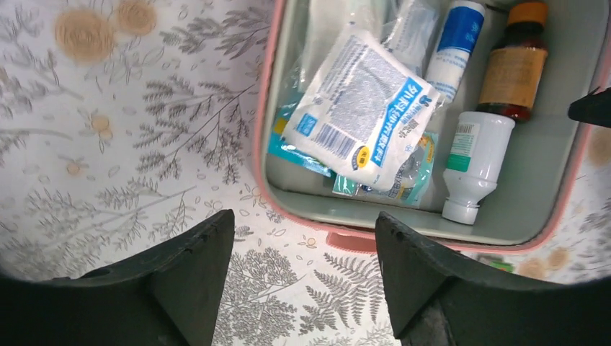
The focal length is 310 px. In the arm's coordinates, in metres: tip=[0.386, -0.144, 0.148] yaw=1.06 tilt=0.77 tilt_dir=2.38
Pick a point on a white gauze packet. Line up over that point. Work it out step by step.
White gauze packet: at (367, 104)
Spot straight below the gripper: (269, 178)
Error right in the picture ≈ 0.068 m
Error up in the picture ≈ 0.061 m
Picture right, in the arm's axes = (cos(yaw), sin(yaw)) = (cos(1.06), sin(1.06)) = (0.489, 0.872)
Picture up, in the arm's axes = (-sin(yaw), cos(yaw)) = (-0.872, 0.489)
Move = error right × picture right + error up × picture up = 0.068 × (0.489, 0.872) + 0.061 × (-0.872, 0.489) = (-0.020, 0.089) m
Goal = tip + move = (0.386, -0.144) + (-0.020, 0.089) = (0.366, -0.055) m
Distance to move = √((-0.020)² + 0.089²) = 0.091 m
Lined up already (within 0.02 m)? 0.091 ≥ 0.02, so no
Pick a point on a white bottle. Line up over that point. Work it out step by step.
White bottle: at (484, 129)
Spot straight below the gripper: (269, 178)
Error right in the picture ≈ 0.181 m
Error up in the picture ≈ 0.044 m
Picture right, in the arm's axes = (cos(yaw), sin(yaw)) = (cos(1.06), sin(1.06)) = (0.489, 0.872)
Picture up, in the arm's axes = (-sin(yaw), cos(yaw)) = (-0.872, 0.489)
Move = error right × picture right + error up × picture up = 0.181 × (0.489, 0.872) + 0.044 × (-0.872, 0.489) = (0.050, 0.179) m
Goal = tip + move = (0.386, -0.144) + (0.050, 0.179) = (0.436, 0.035) m
Distance to move = √(0.050² + 0.179²) = 0.186 m
Lined up already (within 0.02 m)? 0.186 ≥ 0.02, so no
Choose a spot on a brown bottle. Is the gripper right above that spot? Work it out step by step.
Brown bottle: at (518, 54)
Spot straight below the gripper: (269, 178)
Error right in the picture ≈ 0.208 m
Error up in the picture ≈ 0.109 m
Picture right, in the arm's axes = (cos(yaw), sin(yaw)) = (cos(1.06), sin(1.06)) = (0.489, 0.872)
Picture up, in the arm's axes = (-sin(yaw), cos(yaw)) = (-0.872, 0.489)
Move = error right × picture right + error up × picture up = 0.208 × (0.489, 0.872) + 0.109 × (-0.872, 0.489) = (0.007, 0.235) m
Goal = tip + move = (0.386, -0.144) + (0.007, 0.235) = (0.393, 0.091) m
Distance to move = √(0.007² + 0.235²) = 0.235 m
Lined up (within 0.02 m)? 0.235 ≥ 0.02, so no
